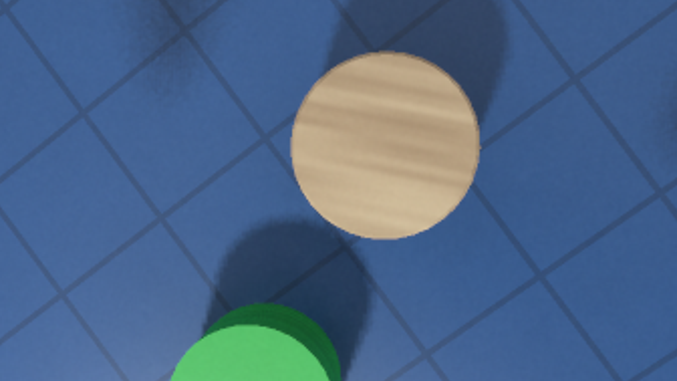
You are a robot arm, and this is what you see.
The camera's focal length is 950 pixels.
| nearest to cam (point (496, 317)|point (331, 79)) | Point (331, 79). |
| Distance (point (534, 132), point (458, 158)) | 1.3 inches. |
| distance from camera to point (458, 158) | 6.6 inches. |
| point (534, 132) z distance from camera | 7.6 inches. |
